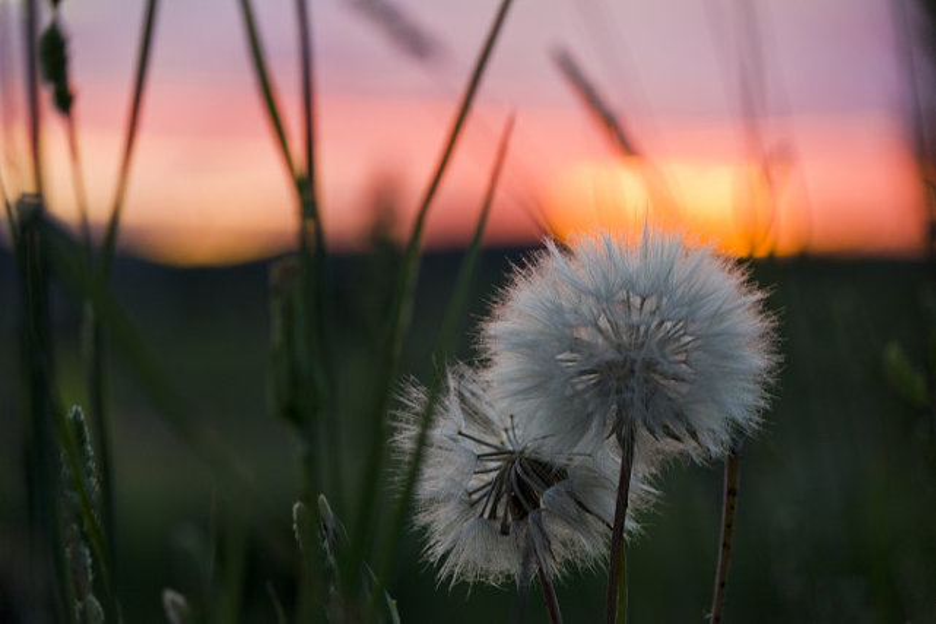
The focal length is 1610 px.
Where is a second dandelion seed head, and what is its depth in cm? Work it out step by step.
Pixel: (505, 491)
Edge pixels: (400, 415), (599, 558)
Size in the image = √((599 − 400)² + (558 − 415)²) = 245 px
Physical size ≈ 4.1 cm
Depth = focal length × physical size ÷ size in the image = 1610 × 4.1 ÷ 245 = 26.9 cm
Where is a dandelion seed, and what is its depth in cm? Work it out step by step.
Pixel: (633, 345)
Edge pixels: (484, 328), (776, 360)
Size in the image = √((776 − 484)² + (360 − 328)²) = 294 px
Physical size ≈ 4.8 cm
Depth = focal length × physical size ÷ size in the image = 1610 × 4.8 ÷ 294 = 26.3 cm
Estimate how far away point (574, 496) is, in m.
0.26
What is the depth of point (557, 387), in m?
0.26
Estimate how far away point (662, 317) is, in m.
0.27
